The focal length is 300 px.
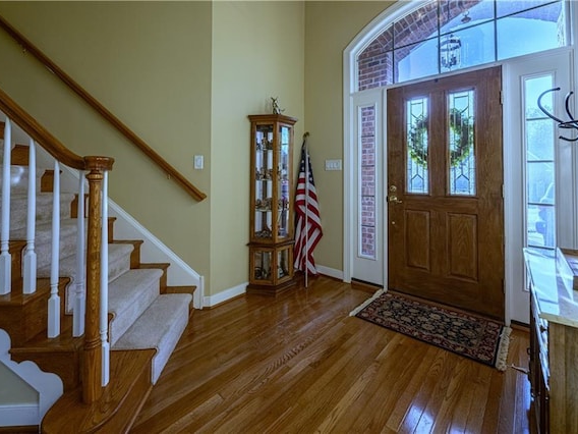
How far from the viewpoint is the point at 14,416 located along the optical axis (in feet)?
4.42

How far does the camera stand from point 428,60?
2.92 metres

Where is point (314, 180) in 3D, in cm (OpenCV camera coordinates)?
(31, -44, 368)

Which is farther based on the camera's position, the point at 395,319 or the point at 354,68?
the point at 354,68

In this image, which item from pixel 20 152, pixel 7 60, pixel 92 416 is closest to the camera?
pixel 92 416

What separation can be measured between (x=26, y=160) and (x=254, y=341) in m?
2.24

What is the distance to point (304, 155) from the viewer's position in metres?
3.56

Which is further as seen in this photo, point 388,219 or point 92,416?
point 388,219

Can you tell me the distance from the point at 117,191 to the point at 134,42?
1315mm

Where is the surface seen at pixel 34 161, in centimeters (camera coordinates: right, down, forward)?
(-118, -26, 137)

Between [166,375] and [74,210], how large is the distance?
5.11ft

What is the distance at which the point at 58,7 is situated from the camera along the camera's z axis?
263 centimetres

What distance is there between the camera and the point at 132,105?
2.63 metres

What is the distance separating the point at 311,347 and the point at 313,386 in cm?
39

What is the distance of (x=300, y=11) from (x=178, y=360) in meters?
3.89

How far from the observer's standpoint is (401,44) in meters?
3.12

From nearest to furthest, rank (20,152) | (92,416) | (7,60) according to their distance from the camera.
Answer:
(92,416) → (20,152) → (7,60)

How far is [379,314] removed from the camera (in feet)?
8.58

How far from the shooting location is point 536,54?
7.61ft

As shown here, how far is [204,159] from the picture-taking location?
264cm

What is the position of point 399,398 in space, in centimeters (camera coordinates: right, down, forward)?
(58, 95, 161)

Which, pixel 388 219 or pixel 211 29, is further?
pixel 388 219

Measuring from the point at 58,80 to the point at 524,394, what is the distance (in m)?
4.05
